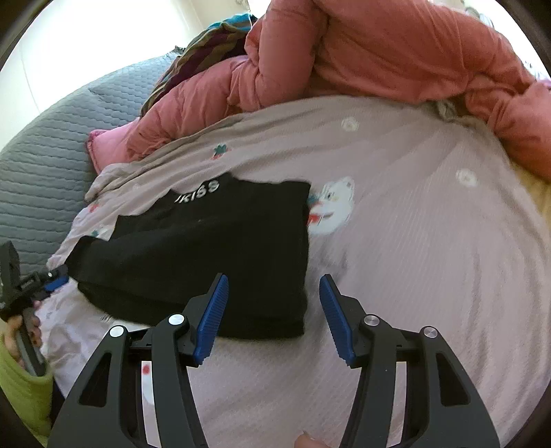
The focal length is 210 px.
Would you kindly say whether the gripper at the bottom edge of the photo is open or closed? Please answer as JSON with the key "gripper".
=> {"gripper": "open"}
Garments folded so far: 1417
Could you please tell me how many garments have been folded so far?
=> 1417 garments
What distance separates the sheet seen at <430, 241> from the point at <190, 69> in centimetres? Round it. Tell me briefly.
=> Approximately 73 centimetres.
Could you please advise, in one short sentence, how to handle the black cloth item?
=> Pinch it gently by an edge and lay it flat to avoid creases.
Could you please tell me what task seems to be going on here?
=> Folding a garment on a bed
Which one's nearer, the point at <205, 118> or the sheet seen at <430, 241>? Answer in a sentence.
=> It's the sheet seen at <430, 241>.
